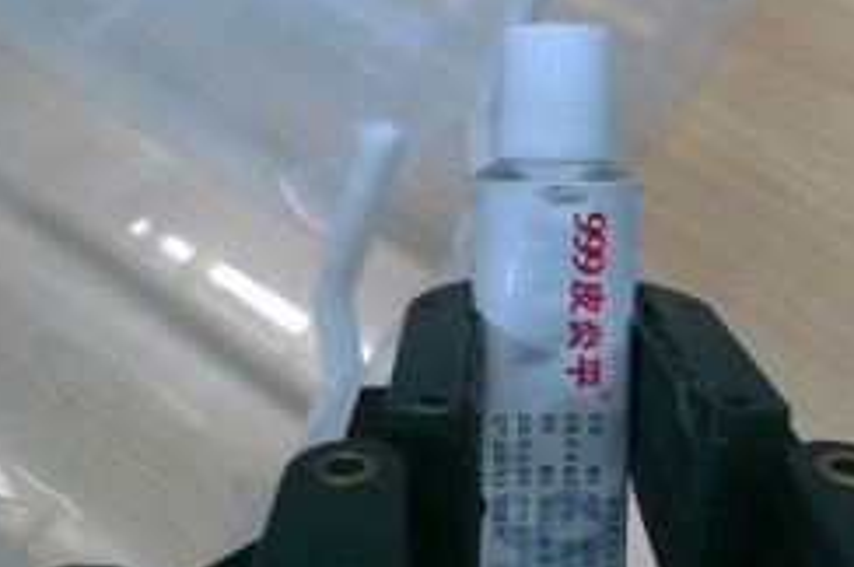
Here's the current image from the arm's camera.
**Let's figure out how wide the white cap is.**
Roughly 0.013 m

